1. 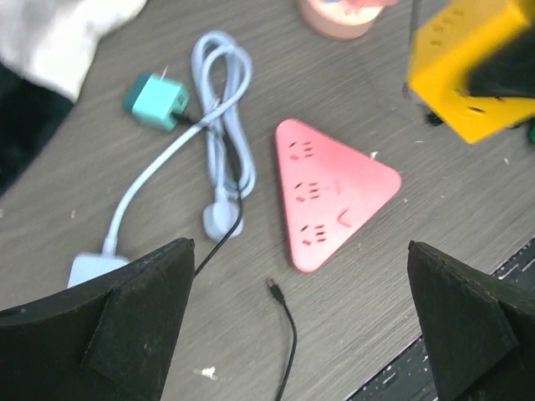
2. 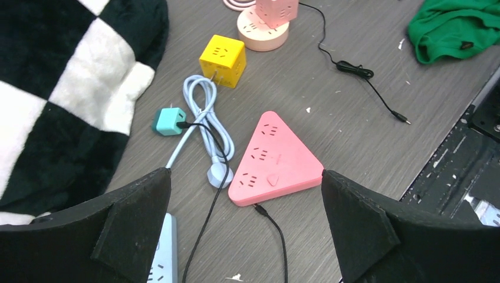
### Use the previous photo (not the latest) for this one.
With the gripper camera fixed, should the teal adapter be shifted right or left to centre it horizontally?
Right.

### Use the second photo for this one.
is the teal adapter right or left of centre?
Left.

